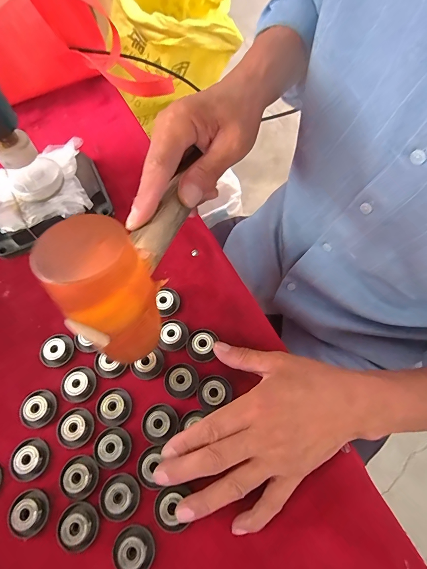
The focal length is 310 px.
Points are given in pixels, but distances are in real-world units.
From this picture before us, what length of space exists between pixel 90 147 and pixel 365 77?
1.202 ft

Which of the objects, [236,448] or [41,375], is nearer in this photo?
[236,448]

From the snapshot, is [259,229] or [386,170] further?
[259,229]

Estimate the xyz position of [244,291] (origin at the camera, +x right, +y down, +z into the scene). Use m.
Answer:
(0.034, 0.008, 0.333)

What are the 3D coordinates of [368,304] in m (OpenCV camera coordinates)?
(0.182, 0.024, 0.360)

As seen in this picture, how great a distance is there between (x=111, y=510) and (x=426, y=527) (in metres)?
0.945

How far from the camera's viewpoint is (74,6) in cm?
51.2

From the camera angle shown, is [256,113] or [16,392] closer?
[256,113]

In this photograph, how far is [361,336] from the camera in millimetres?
392

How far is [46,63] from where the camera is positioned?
433 mm

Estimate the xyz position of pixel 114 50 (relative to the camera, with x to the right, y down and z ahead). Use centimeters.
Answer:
(-16.6, -39.3, 51.7)

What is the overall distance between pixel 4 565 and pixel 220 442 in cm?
20.1

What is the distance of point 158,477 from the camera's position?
0.250 m

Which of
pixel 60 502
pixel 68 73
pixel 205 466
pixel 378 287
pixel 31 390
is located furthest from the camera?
pixel 68 73

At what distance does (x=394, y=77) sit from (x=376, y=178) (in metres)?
0.073

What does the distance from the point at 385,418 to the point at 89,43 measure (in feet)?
2.359

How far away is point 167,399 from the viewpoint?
29.4cm

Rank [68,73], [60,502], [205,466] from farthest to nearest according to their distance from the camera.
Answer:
[68,73] → [60,502] → [205,466]

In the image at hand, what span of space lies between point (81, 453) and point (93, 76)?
0.546 m

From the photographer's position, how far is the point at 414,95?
21.3 centimetres

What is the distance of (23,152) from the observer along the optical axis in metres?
0.315

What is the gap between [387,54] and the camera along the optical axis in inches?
8.77

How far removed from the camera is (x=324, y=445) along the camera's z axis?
0.812 ft
